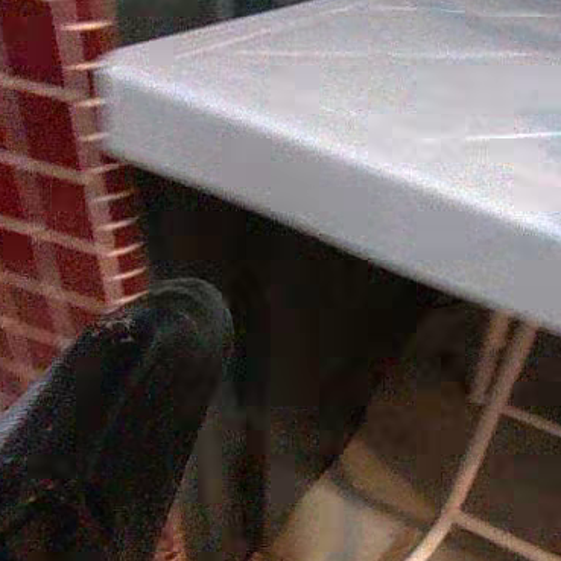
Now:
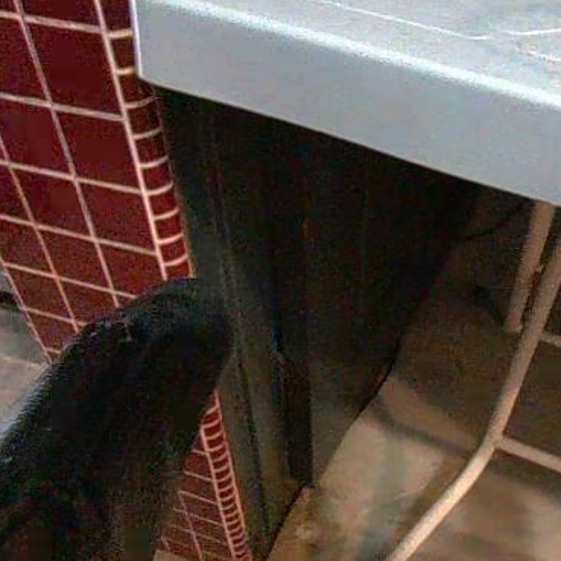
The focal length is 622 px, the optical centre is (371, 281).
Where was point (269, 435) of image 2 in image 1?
[220, 497]
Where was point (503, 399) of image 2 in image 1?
[464, 472]
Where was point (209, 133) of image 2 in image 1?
[176, 198]
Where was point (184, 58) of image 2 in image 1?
[150, 134]
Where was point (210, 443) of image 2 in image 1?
hidden
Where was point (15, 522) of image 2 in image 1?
on the gripper
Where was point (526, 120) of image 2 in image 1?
[470, 225]
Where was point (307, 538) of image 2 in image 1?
out of view
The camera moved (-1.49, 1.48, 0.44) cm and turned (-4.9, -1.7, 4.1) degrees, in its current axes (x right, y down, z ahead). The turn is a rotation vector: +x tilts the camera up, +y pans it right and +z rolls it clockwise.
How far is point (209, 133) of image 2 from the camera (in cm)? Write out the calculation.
Same point in image 1: (176, 198)
Lens distortion: small
With the camera's turn undone = (176, 198) rotated by (4.9, 1.7, -4.1) degrees = (186, 158)
Parallax in y = 158 - 133 = 25 px
Pixels from centre = 158 - 281 = -123 px
Depth = (focal length × move down - pixels from centre × move ahead) / parallax = (622 × 1.48 - (-123) × 0.44) / 25 = (920.56 - (-54.12)) / 25 = 974.68 / 25 = 39.0 cm
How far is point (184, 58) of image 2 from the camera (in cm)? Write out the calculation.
Same point in image 1: (150, 134)
Lens distortion: small
With the camera's turn undone = (150, 134) rotated by (4.9, 1.7, -4.1) degrees = (154, 94)
Parallax in y = 94 - 58 = 36 px
Pixels from centre = 94 - 281 = -187 px
Depth = (focal length × move down - pixels from centre × move ahead) / parallax = (622 × 1.48 - (-187) × 0.44) / 36 = (920.56 - (-82.28)) / 36 = 1002.84 / 36 = 27.9 cm
